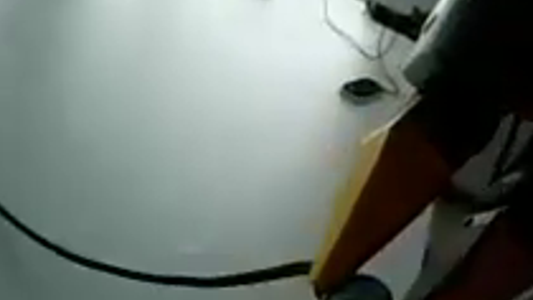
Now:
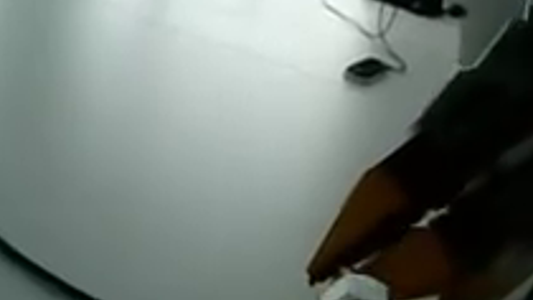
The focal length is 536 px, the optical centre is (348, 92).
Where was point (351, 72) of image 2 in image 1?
[346, 89]
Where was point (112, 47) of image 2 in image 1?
[118, 36]
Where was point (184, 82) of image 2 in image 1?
[184, 79]
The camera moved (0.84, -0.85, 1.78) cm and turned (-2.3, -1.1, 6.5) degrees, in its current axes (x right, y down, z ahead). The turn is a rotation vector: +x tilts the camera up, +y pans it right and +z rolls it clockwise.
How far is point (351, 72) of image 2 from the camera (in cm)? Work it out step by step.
Match in image 1: (346, 89)
Lens distortion: small
Corrected for the turn = (346, 89) rotated by (2.3, 1.1, -6.5) degrees = (355, 67)
Disparity in y = 67 − 72 = -5 px, too small to triangulate
Estimated depth ≈ 94.7 cm
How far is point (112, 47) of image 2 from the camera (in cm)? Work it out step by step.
Match in image 1: (118, 36)
Lens distortion: too large to triangulate
Estimated depth ≈ 75.0 cm
